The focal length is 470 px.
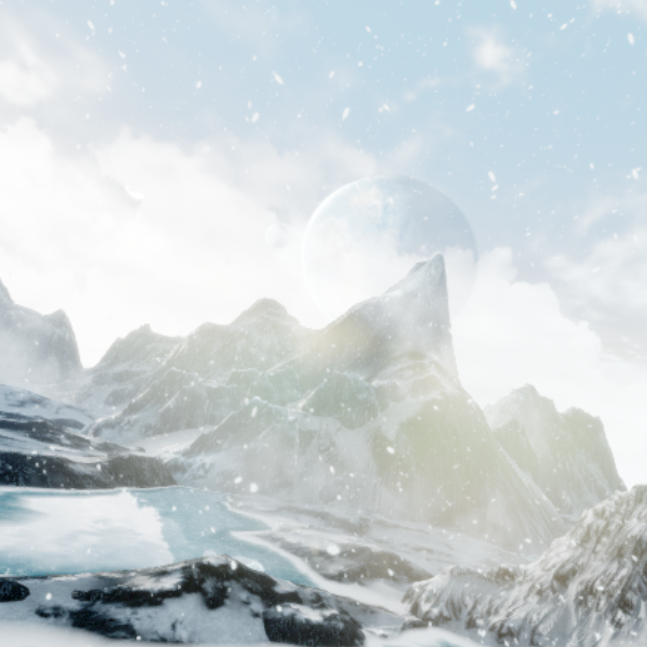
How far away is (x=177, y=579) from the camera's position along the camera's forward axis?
8829mm

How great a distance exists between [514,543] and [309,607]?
2515 cm

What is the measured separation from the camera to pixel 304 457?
3271 centimetres

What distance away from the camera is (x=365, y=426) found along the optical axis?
36988 millimetres

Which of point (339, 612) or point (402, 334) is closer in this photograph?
point (339, 612)

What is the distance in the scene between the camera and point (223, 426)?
32450 millimetres

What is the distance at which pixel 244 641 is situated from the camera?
792 cm

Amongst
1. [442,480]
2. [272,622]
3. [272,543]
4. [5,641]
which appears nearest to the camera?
[5,641]

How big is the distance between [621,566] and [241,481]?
21.5m

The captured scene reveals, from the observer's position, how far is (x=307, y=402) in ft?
127

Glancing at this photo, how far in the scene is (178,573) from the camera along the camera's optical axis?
9.01 metres

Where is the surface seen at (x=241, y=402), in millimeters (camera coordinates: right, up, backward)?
(-7847, -8180, -47628)

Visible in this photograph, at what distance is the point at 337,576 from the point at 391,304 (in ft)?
168

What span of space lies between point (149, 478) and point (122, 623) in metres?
17.2

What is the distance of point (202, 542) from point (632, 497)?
13.2 metres

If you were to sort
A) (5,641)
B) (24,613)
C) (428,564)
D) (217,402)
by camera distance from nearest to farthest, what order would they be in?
(5,641) < (24,613) < (428,564) < (217,402)

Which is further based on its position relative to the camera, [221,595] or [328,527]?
[328,527]

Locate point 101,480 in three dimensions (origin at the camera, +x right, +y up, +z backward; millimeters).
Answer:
(-9190, -6752, -20738)

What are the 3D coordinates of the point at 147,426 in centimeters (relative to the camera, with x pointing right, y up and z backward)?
(-1404, -871, -4002)

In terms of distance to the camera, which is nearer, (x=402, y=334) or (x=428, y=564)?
(x=428, y=564)

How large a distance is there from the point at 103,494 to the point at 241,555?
7726 millimetres

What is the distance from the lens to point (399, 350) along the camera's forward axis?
52939 mm

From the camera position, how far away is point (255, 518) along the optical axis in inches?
827
